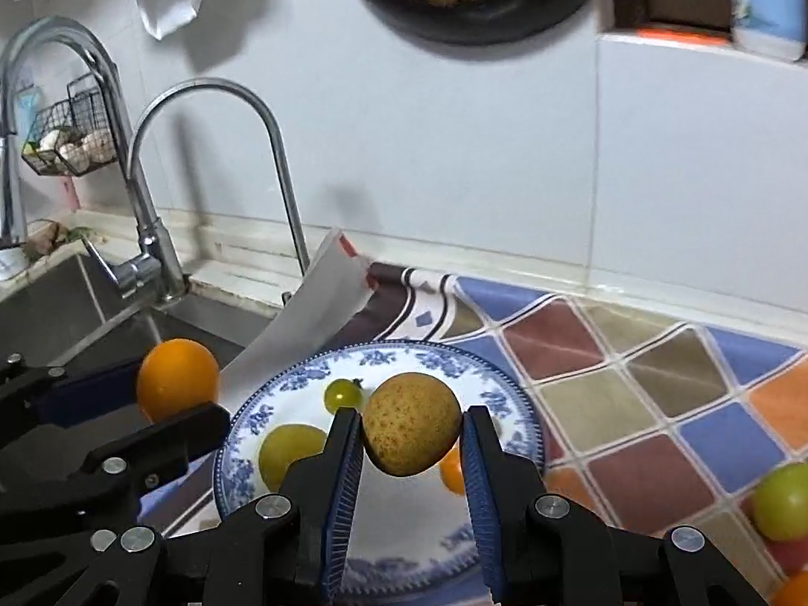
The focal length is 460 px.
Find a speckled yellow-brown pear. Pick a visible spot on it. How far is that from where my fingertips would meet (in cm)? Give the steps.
Where the fingertips would meet: at (414, 421), depth ≈ 12.9 cm
Speckled yellow-brown pear: at (410, 426), depth ≈ 11.1 cm
Ahead = object depth − fingertip depth = 11.1 − 12.9 = -1.8 cm
Right of the fingertips ≈ -0.1 cm
Down from the fingertips ≈ -0.4 cm
Straight-line distance = √(ahead² + right² + down²) = √((-1.8)² + (-0.1)² + (-0.4)²) = 1.8 cm
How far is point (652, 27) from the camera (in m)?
0.281
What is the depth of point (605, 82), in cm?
27.9
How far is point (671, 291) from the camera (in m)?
0.329
